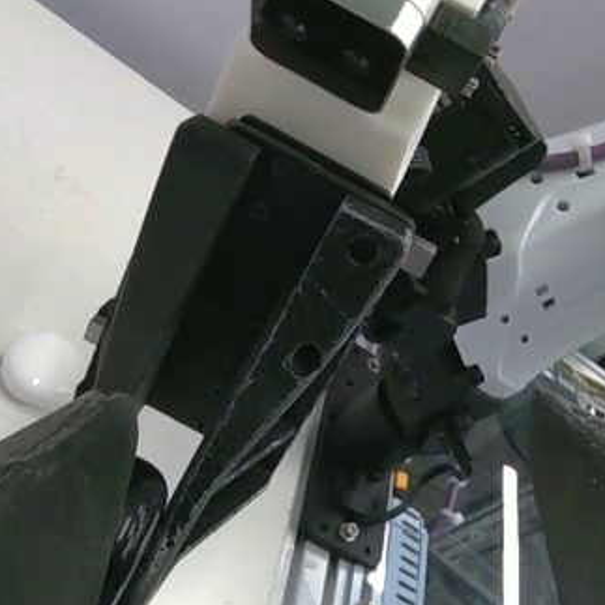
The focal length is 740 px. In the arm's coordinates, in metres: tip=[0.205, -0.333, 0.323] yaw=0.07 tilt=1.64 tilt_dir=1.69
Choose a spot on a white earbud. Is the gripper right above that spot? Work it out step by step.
White earbud: at (44, 366)
Going straight down, the gripper lands at: (199, 516)
Error right in the image: about -0.017 m
Error up in the image: about 0.207 m
Image right, in the arm's axes = (cos(yaw), sin(yaw)) = (cos(0.07), sin(0.07)) = (0.998, 0.070)
Image up, in the arm's axes = (-sin(yaw), cos(yaw)) = (-0.070, 0.998)
Move = error right * image right + error up * image up = -0.017 * (0.998, 0.070) + 0.207 * (-0.070, 0.998) = (-0.031, 0.205) m
Goal = tip + move = (0.205, -0.333) + (-0.031, 0.205) = (0.174, -0.128) m
Distance to move = sqrt((-0.031)^2 + 0.205^2) = 0.207 m
Lined up (within 0.02 m)? 0.207 >= 0.02, so no
